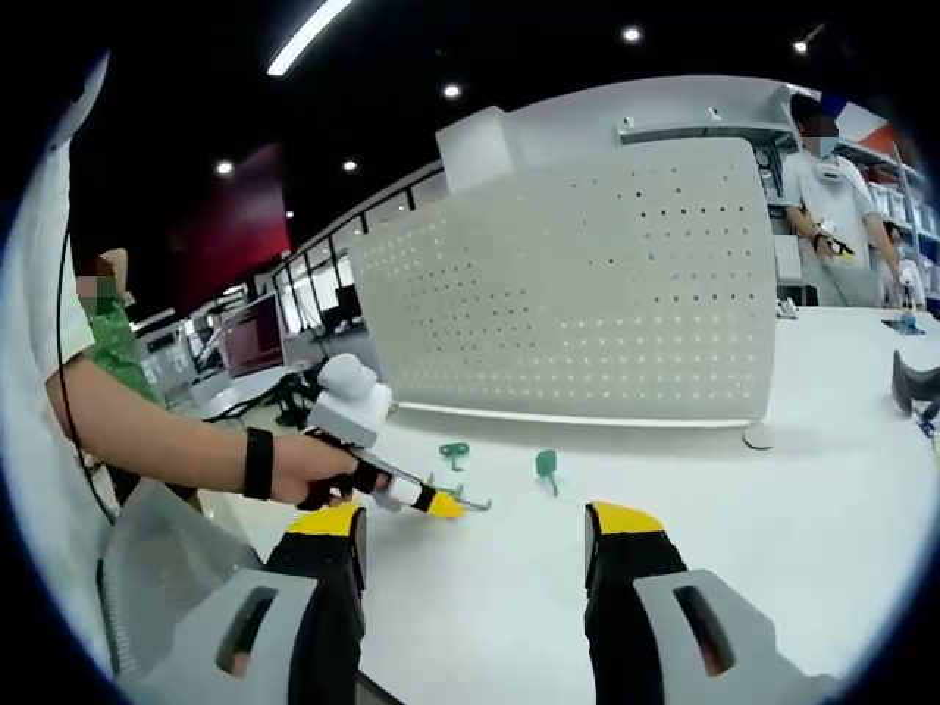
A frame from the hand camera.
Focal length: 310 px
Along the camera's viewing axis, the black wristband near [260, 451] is twenty centimetres out.
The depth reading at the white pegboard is thirty-three centimetres.
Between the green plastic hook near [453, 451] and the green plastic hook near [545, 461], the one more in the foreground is the green plastic hook near [545, 461].
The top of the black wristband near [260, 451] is eighteen centimetres above the tabletop.
